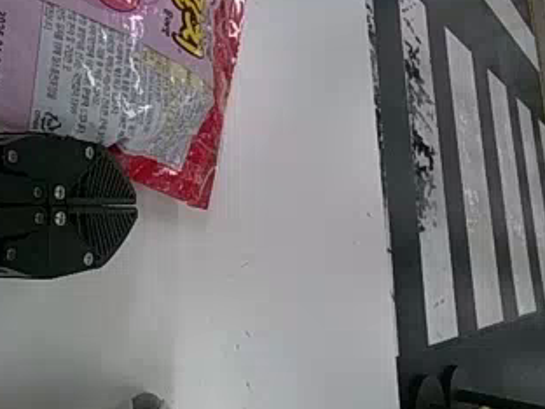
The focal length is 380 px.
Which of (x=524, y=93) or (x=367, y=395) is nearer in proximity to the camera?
(x=367, y=395)

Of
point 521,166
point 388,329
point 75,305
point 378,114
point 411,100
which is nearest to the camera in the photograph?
point 75,305

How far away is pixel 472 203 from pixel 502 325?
0.97m

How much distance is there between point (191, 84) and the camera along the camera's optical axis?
0.21 metres

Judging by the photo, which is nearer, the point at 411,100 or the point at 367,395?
the point at 367,395

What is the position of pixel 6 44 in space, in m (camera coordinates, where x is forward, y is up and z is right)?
(0.141, 0.062, -0.104)

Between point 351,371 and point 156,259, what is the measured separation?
0.764 ft

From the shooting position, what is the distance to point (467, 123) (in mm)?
3015

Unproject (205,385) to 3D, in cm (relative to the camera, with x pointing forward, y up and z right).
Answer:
(25.7, -12.4, -4.6)

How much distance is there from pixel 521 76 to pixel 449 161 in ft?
9.46

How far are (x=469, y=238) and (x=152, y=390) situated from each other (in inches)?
112.78

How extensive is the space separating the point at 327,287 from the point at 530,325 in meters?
3.92

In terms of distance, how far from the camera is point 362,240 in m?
0.41

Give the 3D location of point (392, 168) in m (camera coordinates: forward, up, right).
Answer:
(2.064, 0.192, 0.637)

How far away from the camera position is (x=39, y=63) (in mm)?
148

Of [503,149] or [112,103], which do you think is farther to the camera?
[503,149]

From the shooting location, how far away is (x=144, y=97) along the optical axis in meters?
0.18

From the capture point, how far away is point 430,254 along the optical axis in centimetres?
224.9

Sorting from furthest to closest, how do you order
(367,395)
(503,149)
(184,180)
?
(503,149) → (367,395) → (184,180)

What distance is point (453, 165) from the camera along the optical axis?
2.69 meters

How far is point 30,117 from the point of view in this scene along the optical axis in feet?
0.48

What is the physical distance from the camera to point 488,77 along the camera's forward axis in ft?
11.82

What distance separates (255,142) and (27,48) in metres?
0.20
